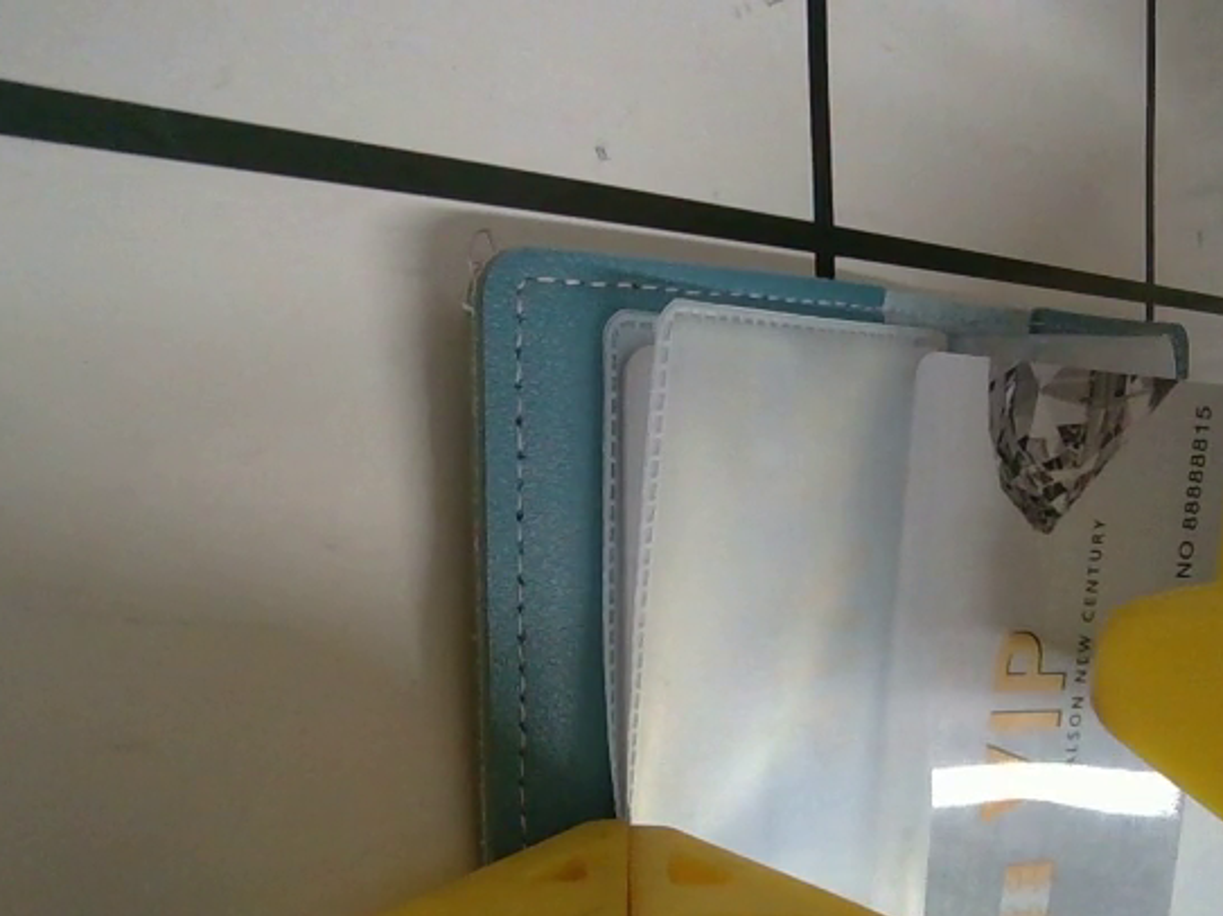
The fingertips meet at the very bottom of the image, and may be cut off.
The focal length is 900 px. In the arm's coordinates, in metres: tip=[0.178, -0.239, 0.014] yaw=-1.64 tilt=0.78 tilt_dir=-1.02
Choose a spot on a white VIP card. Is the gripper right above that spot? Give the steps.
White VIP card: pixel (1063, 770)
Where the gripper would land: (582, 852)
Offset right in the picture ≈ 0.065 m
Offset up in the picture ≈ 0.002 m
Picture right, in the arm's axes = (cos(yaw), sin(yaw)) = (cos(-1.64), sin(-1.64)) = (-0.069, -0.998)
Picture up, in the arm's axes = (-sin(yaw), cos(yaw)) = (0.998, -0.069)
Move = offset right × picture right + offset up × picture up = 0.065 × (-0.069, -0.998) + 0.002 × (0.998, -0.069) = (-0.002, -0.065) m
Target = tip + move = (0.178, -0.239) + (-0.002, -0.065) = (0.176, -0.304) m
Distance to move = √((-0.002)² + (-0.065)²) = 0.065 m
Lined up (within 0.02 m)? 0.065 ≥ 0.02, so no
